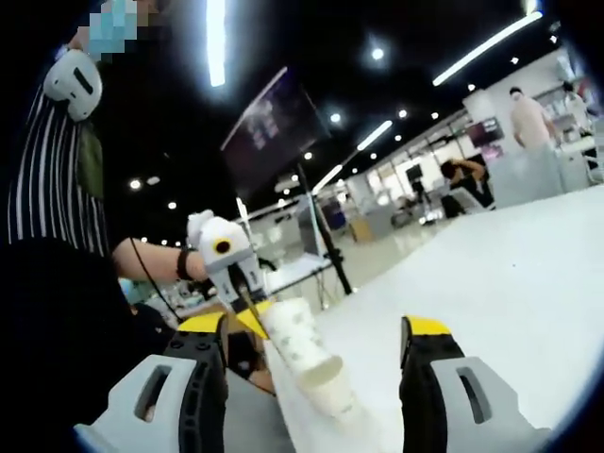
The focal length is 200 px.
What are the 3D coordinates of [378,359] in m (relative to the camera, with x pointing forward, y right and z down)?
(0.309, 0.126, 0.247)

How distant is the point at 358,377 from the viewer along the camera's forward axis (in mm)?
280

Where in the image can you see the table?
(490, 283)

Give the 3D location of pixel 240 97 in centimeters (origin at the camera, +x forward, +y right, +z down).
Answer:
(205.2, -93.4, -170.3)

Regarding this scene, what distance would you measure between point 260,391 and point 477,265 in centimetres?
62.9

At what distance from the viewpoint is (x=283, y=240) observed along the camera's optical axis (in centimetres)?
599.8

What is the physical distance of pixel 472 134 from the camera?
186.3 centimetres

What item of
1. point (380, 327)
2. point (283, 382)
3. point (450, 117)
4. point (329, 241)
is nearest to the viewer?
point (283, 382)

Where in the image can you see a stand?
(324,229)

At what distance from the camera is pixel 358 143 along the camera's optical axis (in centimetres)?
474.0

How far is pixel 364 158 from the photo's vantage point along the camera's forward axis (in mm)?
5772

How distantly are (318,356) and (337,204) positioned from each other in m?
5.935

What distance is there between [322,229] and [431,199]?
208.66 inches

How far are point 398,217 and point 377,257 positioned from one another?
1.996m

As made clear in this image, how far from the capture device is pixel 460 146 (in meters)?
4.178

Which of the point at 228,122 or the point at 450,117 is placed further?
the point at 450,117

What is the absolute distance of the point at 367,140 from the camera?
4.497 meters

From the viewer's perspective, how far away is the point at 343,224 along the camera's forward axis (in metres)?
5.970

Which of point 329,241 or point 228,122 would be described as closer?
point 329,241
